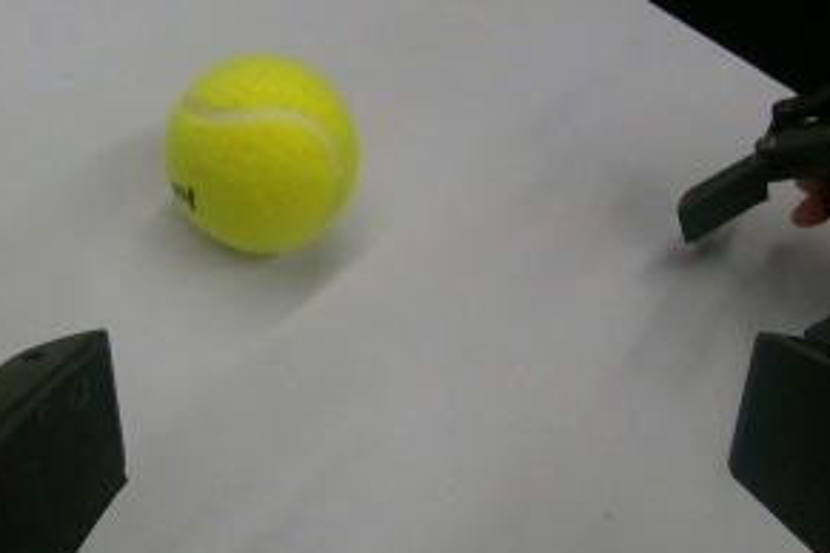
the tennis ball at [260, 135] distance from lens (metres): 0.186
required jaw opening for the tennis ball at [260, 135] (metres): 0.061
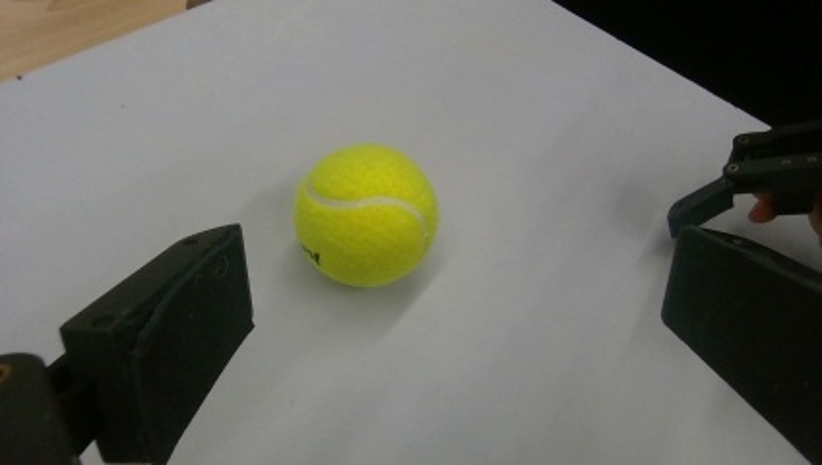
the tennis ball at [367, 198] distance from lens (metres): 0.168
